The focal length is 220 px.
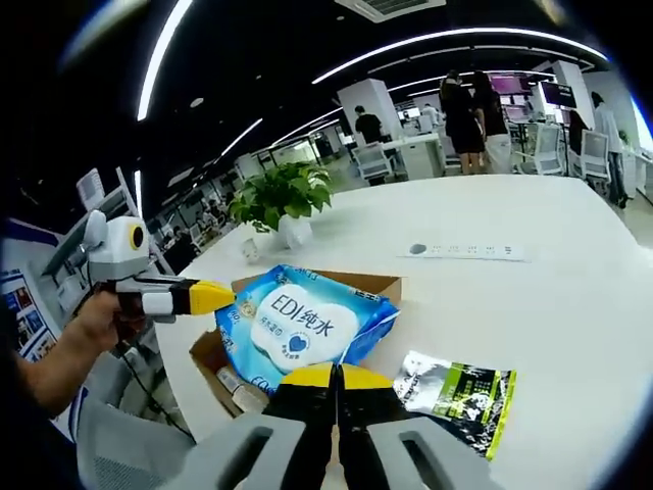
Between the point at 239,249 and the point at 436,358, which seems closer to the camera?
the point at 436,358

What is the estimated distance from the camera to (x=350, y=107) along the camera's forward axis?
4520 millimetres

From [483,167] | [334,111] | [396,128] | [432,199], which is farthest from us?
[334,111]

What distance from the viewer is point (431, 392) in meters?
0.214

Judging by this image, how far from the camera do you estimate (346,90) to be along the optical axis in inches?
166.95

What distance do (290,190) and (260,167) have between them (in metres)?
5.823

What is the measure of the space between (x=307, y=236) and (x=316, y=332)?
0.650 m

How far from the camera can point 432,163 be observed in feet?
8.683

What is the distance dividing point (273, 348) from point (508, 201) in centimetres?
70.6

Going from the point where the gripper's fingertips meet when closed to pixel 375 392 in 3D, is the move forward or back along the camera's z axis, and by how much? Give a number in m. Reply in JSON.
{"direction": "back", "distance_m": 0.053}

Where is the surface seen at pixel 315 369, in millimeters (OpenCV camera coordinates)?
(-10, 52, 97)

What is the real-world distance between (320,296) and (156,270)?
2384mm

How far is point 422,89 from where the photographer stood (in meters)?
4.351

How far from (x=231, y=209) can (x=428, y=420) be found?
78.4 cm

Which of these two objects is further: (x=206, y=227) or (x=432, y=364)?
(x=206, y=227)

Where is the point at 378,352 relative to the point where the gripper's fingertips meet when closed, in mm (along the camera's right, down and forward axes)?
(52, 79, 173)

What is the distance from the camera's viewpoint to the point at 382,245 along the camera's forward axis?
55.4 centimetres

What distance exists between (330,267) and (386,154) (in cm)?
310.0

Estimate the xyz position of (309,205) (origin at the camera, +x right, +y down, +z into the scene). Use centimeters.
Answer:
(-8.9, -19.4, 70.8)

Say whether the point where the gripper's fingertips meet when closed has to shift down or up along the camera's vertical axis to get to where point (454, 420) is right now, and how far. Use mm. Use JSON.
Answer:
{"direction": "down", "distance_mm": 125}

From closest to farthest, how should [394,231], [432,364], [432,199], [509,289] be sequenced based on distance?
[432,364] < [509,289] < [394,231] < [432,199]

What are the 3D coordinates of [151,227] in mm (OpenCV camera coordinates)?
(-4915, -960, 4132)

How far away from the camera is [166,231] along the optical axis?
4.447 meters

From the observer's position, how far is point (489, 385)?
0.182m

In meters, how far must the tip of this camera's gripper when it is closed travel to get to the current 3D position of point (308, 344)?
0.043

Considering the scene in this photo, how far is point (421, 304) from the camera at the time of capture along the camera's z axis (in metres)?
0.343
